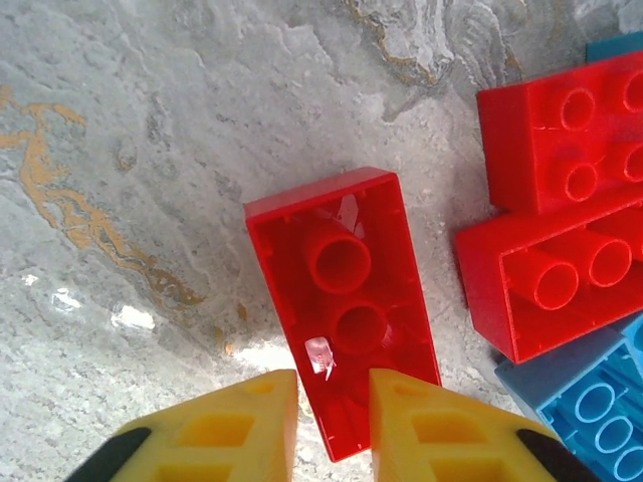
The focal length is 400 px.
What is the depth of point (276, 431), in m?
0.062
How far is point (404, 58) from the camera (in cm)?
9.6
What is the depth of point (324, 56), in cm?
9.2
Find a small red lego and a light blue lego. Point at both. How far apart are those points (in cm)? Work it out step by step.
Small red lego: at (332, 238), depth ≈ 8.2 cm
Light blue lego: at (581, 389), depth ≈ 10.9 cm
Difference across the image ≈ 8.2 cm
Depth difference = 10.9 - 8.2 = 2.7 cm
Straight-line distance = √(difference across the image² + depth difference²) = √(8.2² + 2.7²) = 8.6 cm
